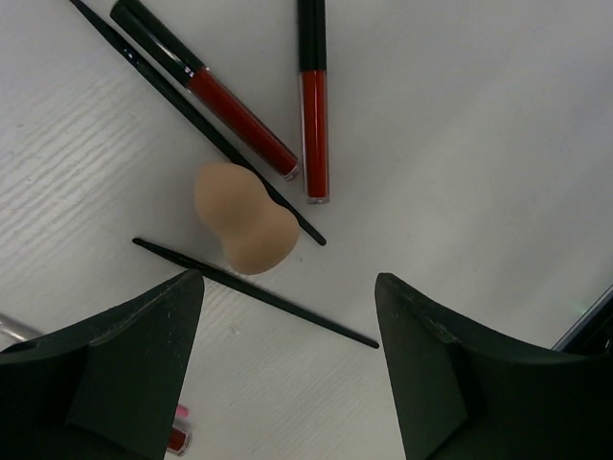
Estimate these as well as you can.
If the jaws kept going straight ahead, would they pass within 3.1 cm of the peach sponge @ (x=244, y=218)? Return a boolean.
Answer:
true
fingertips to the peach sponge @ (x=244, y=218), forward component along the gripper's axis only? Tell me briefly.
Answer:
About 2.8 cm along the axis.
